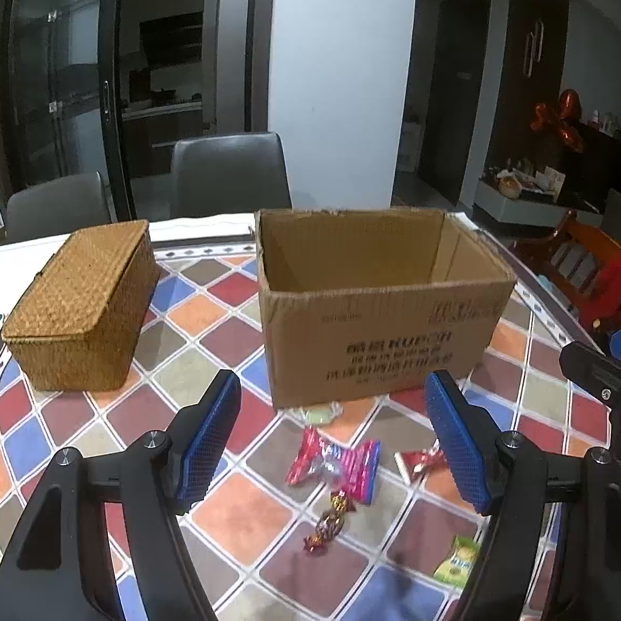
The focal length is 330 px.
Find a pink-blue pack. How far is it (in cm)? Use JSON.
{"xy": [336, 466], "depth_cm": 24.8}
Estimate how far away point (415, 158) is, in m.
3.447
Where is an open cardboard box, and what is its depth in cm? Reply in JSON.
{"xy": [379, 311], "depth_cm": 25.3}
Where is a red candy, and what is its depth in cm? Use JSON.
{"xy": [419, 461], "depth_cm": 26.3}
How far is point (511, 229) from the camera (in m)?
2.314
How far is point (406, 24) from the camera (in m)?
1.033
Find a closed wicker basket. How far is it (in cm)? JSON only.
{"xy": [80, 300], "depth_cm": 28.8}
